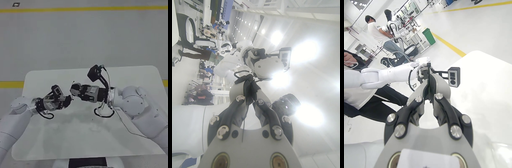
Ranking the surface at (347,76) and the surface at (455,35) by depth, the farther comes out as the surface at (455,35).
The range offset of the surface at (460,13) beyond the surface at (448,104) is 2.57 m.
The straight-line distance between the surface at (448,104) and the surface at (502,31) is 2.06 m.
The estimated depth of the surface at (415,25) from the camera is 4.93 m.
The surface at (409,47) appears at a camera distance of 2.82 m.
